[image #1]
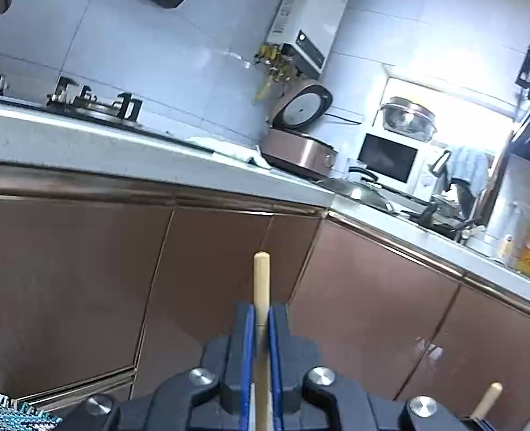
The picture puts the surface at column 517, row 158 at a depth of 1104 mm.
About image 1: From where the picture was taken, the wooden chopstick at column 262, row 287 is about 125 mm away.
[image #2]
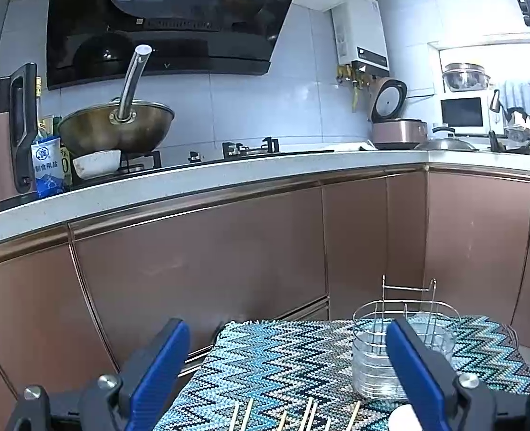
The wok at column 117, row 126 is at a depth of 573 mm.
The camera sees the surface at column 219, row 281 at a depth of 582 mm.
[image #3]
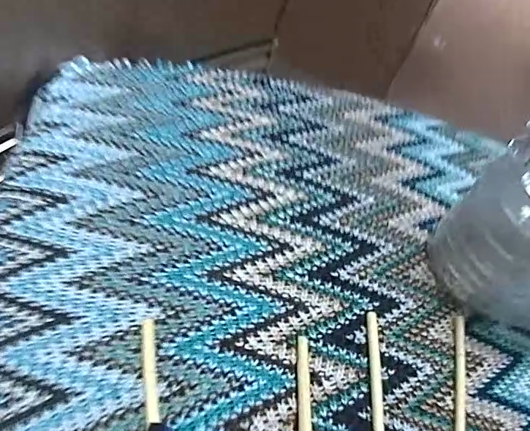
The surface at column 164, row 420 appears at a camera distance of 170 mm.
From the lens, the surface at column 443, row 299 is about 261 mm away.
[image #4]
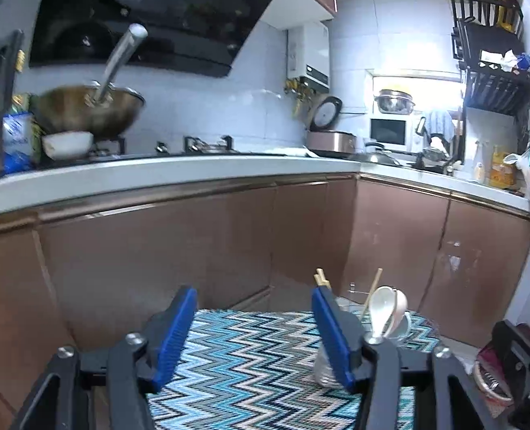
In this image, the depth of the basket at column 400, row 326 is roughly 312 mm.
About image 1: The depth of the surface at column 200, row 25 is 991 mm.
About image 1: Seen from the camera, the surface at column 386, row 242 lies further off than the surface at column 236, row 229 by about 260 mm.
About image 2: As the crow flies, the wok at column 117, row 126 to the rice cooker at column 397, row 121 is 1320 mm.
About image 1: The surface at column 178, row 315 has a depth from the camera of 571 mm.
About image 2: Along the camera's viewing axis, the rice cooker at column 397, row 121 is 1365 mm out.
